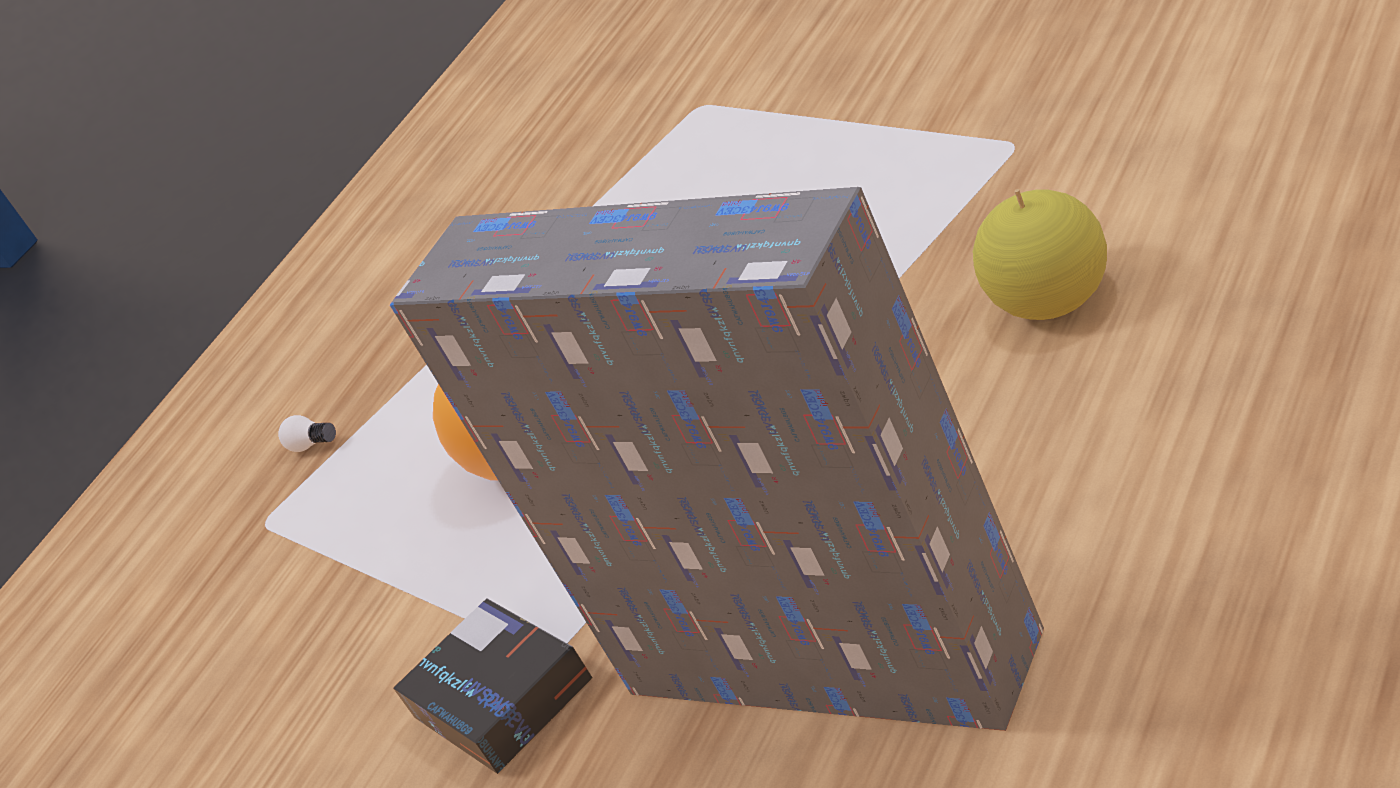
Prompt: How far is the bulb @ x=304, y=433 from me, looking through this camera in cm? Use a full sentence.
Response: The distance from the camera to the bulb @ x=304, y=433 is 113.4 centimeters.

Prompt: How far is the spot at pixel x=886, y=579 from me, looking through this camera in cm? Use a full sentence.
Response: The distance from the camera to the spot at pixel x=886, y=579 is 73.9 centimeters.

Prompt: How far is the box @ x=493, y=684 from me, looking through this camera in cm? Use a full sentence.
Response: The distance from the camera to the box @ x=493, y=684 is 88.5 centimeters.

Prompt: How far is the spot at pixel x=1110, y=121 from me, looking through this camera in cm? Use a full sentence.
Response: The distance from the camera to the spot at pixel x=1110, y=121 is 108.1 centimeters.

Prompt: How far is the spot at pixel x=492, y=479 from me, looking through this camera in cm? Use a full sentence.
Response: The distance from the camera to the spot at pixel x=492, y=479 is 102.4 centimeters.

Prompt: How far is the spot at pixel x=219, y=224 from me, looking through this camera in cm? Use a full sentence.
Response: The distance from the camera to the spot at pixel x=219, y=224 is 334.8 centimeters.

